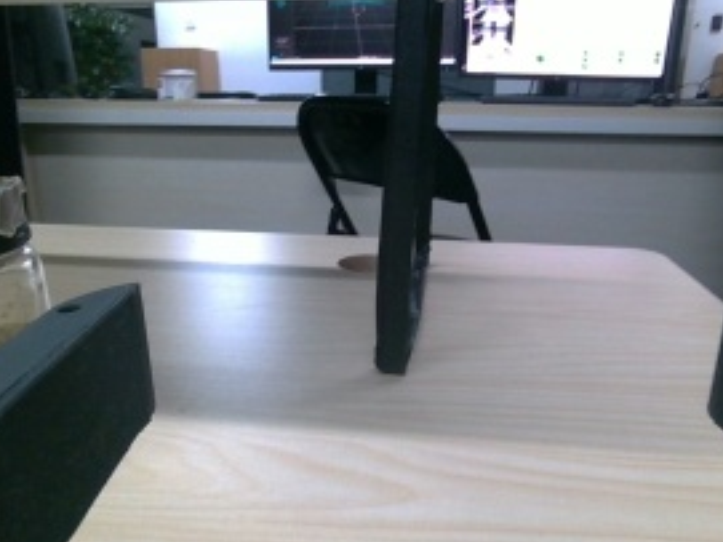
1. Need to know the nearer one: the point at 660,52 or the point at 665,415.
the point at 665,415
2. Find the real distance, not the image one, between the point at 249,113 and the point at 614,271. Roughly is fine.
1.3 m
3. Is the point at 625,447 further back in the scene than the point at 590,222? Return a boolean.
false
